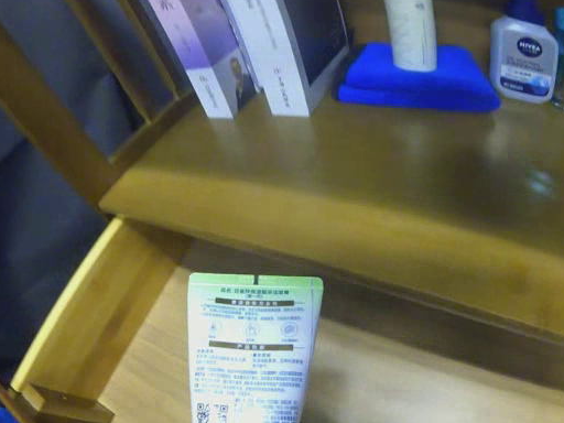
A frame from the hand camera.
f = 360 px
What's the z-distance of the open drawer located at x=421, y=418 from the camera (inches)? 8.5 inches
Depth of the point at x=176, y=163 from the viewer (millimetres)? 295 millimetres
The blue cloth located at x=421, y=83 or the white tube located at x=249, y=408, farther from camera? The blue cloth
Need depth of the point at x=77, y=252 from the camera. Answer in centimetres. 82.2 centimetres
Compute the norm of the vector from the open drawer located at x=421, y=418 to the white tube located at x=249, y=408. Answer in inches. 7.8 inches
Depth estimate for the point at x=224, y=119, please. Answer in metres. 0.328 metres
